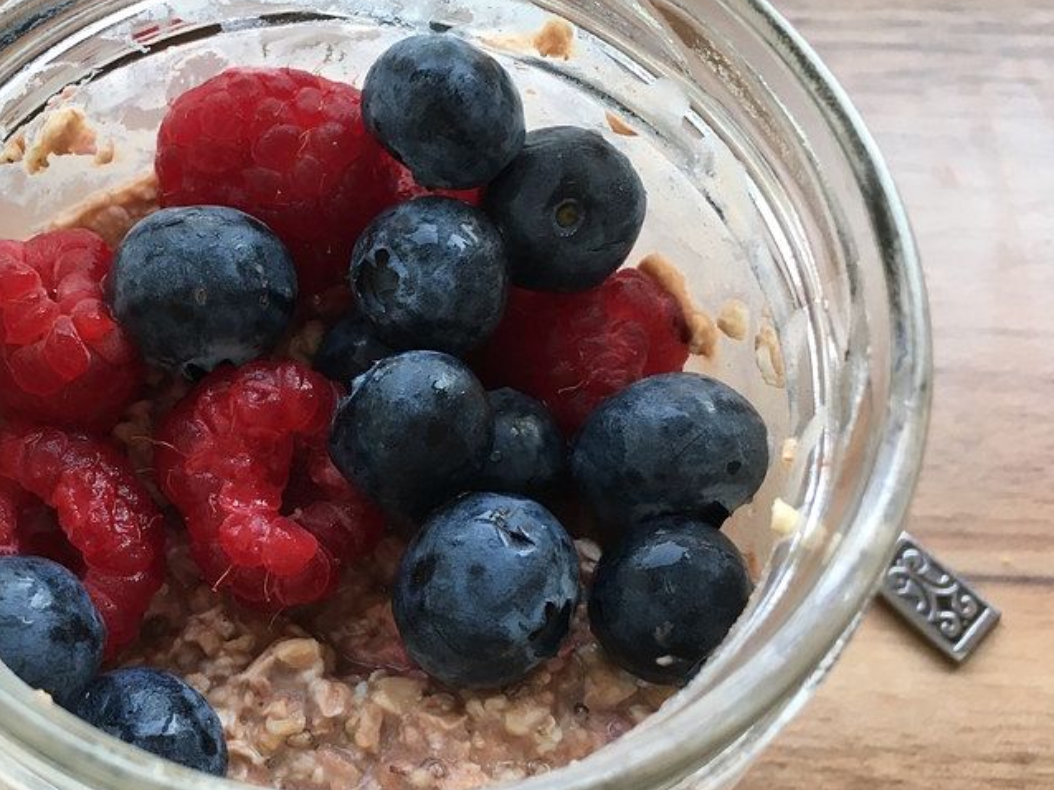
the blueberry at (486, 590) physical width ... 0.016 m.
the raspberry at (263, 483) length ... 0.020 m.
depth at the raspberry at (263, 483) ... 0.195 m.
